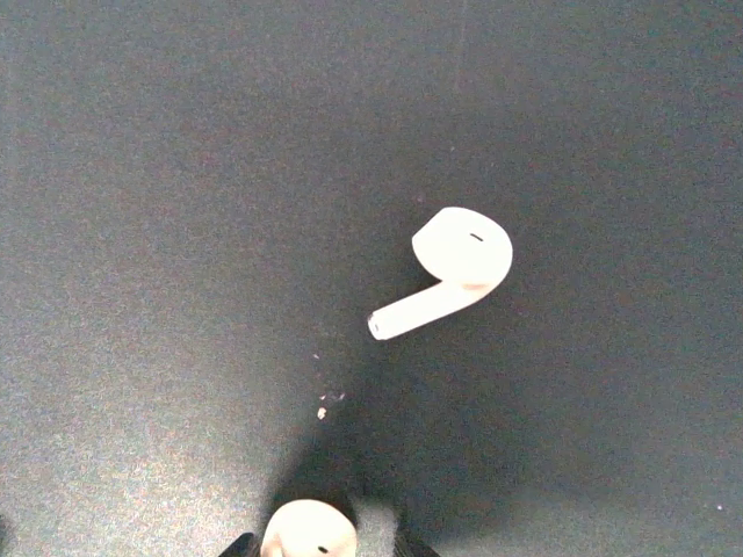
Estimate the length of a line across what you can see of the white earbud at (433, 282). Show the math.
Actual size ≈ 3.2 cm
Endpoints: (377, 338), (494, 222)
Size in pixels = √((494 − 377)² + (338 − 222)²) = 165 px
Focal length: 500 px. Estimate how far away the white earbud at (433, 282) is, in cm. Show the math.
Distance = focal length × actual size ÷ size in pixels = 500 × 3.2 ÷ 165 = 9.7 cm
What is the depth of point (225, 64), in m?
0.11
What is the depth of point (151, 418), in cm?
11.5
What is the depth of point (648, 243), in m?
0.10
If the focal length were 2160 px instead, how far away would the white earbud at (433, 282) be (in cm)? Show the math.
Distance = focal length × actual size ÷ size in pixels = 2160 × 3.2 ÷ 165 = 41.9 cm
